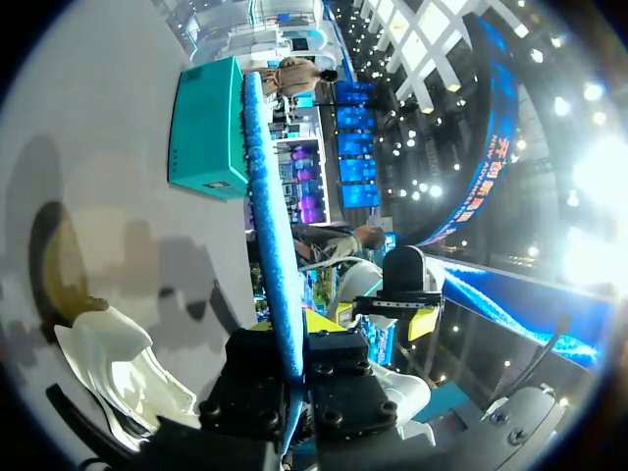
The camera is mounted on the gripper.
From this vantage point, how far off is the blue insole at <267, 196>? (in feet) Maybe 0.2 ft.
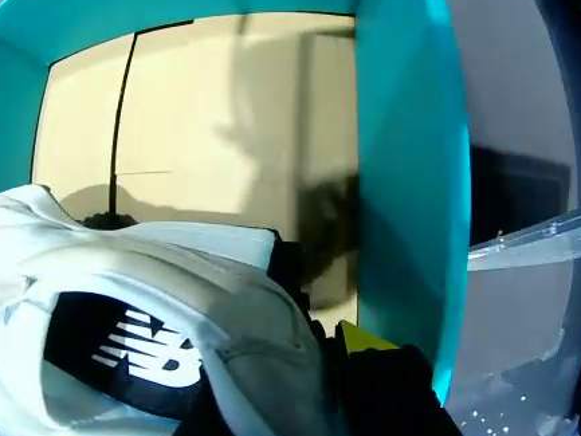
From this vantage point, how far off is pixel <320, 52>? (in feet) Maybe 0.7 ft.
